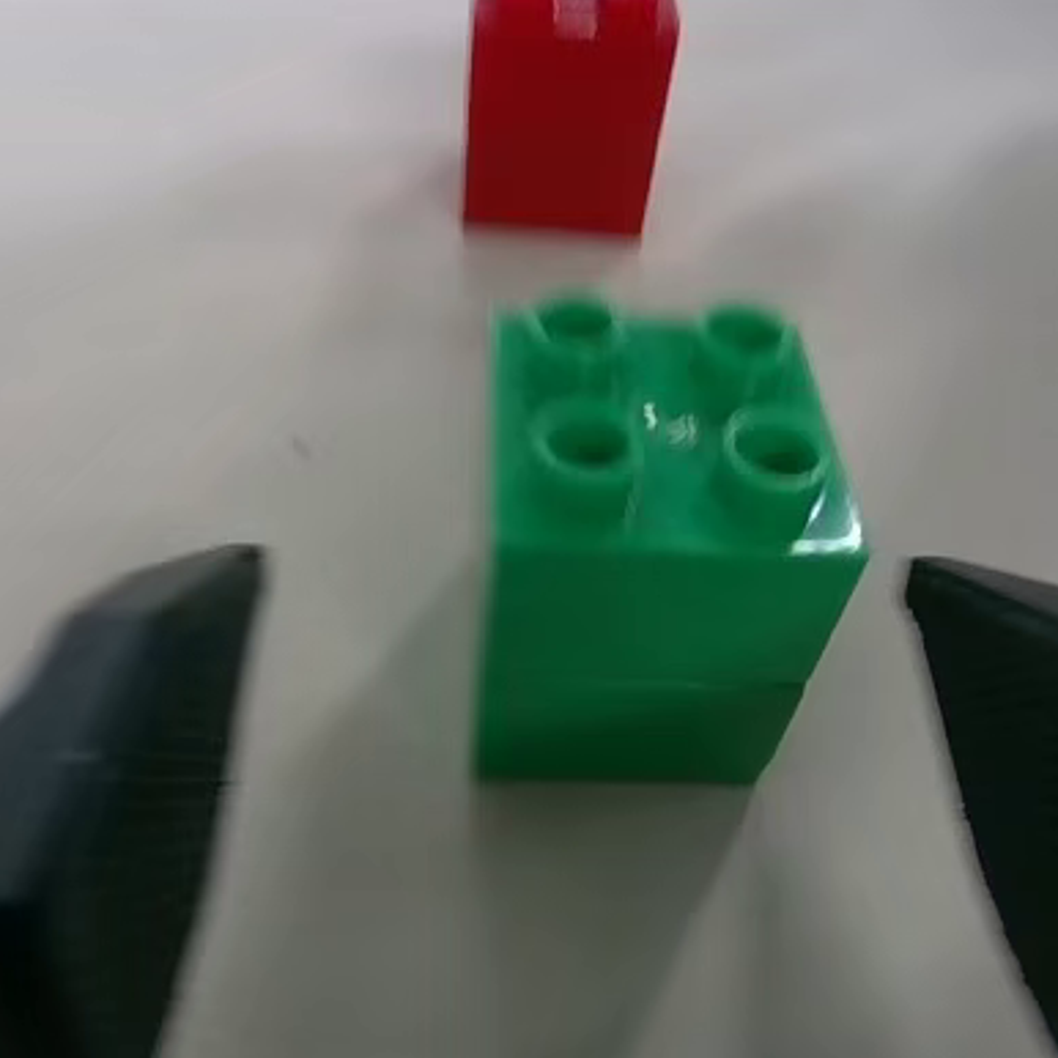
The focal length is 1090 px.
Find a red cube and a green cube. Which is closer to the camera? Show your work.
Red cube: pixel (576, 17), depth ~ 17.0 cm
Green cube: pixel (681, 544), depth ~ 9.3 cm
Depths: 9.3 < 17.0
Closer to the camera: green cube
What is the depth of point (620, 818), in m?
0.113
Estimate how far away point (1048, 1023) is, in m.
0.076
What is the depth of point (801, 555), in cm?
9.2
